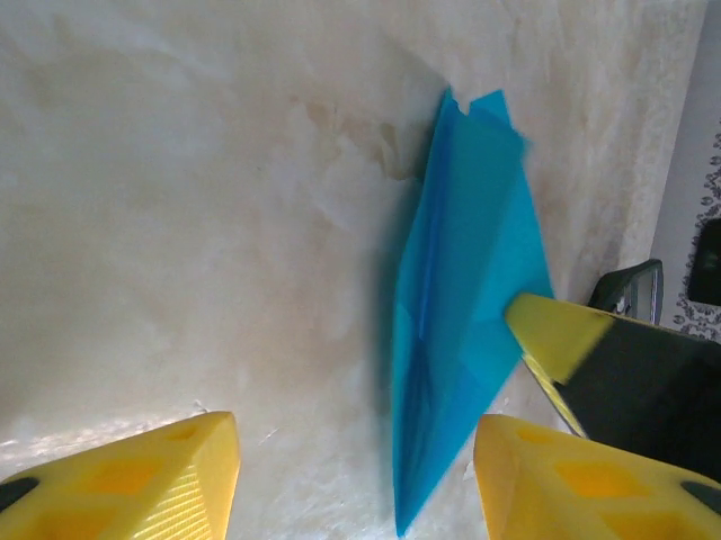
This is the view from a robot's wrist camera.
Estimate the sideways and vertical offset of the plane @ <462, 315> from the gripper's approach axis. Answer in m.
0.044 to the right and 0.024 down
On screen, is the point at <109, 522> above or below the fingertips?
below
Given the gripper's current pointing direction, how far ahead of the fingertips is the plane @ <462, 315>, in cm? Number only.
8.8
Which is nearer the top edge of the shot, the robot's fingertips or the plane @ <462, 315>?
the plane @ <462, 315>
